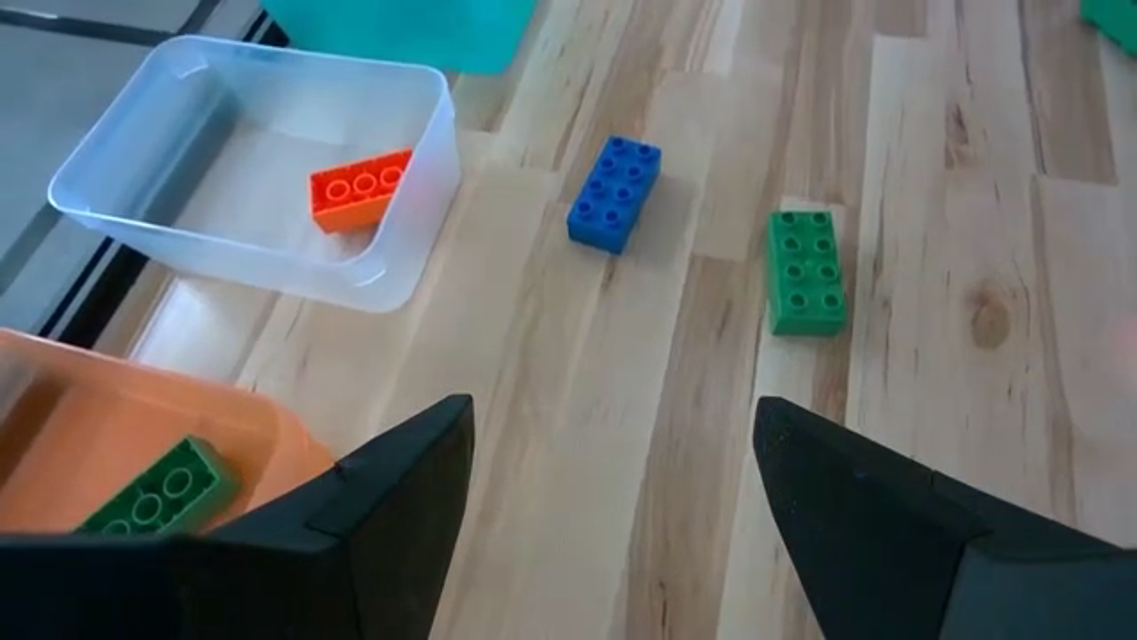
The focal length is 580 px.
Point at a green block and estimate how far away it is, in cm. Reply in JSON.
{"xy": [803, 265], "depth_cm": 28.5}
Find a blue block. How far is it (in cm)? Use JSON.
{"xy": [626, 169], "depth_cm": 31.6}
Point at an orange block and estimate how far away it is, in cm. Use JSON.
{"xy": [352, 187], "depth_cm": 33.2}
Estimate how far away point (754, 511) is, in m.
0.256
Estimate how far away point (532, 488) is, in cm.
26.9
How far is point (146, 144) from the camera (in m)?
0.331
